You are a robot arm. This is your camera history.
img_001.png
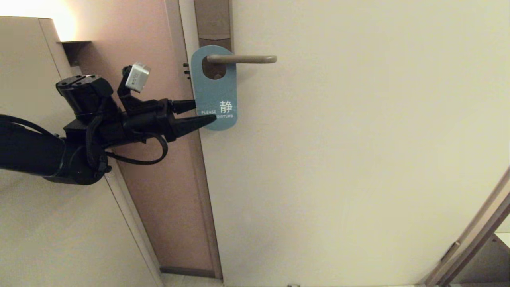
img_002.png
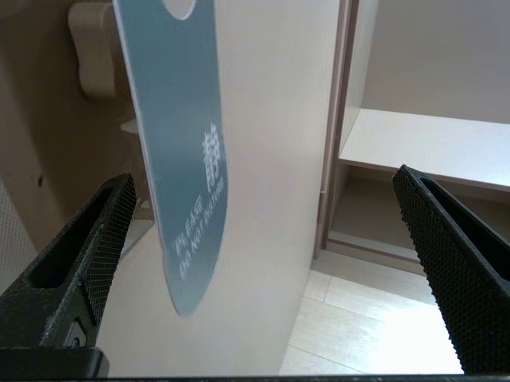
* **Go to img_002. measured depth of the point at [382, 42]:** 129 cm
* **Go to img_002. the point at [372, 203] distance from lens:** 154 cm
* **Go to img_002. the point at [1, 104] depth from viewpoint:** 12 cm
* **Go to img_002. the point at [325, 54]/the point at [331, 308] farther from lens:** The point at [331, 308]
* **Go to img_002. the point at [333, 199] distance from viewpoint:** 122 cm
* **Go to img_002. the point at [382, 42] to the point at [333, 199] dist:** 62 cm
